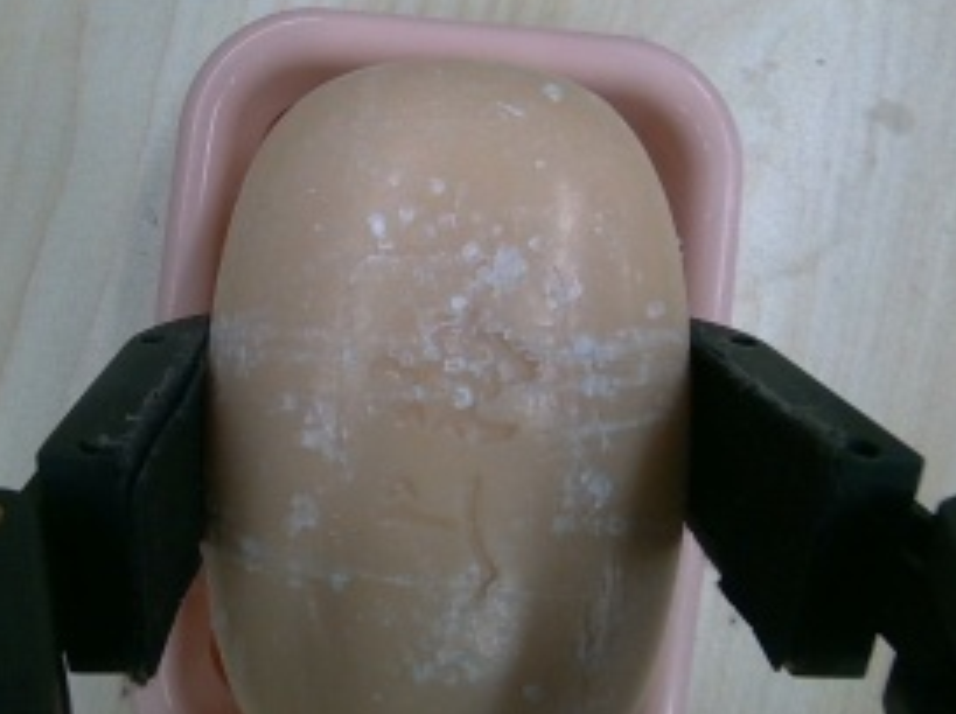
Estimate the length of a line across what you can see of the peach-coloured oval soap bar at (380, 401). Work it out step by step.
True span ~ 5.1 cm
Opposite edges: (214, 399), (683, 407)
Span in the image = sqrt((683 - 214)**2 + (407 - 399)**2) = 469 px
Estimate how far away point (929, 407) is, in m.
0.143
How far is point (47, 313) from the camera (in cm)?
15.0
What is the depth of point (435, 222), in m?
0.076
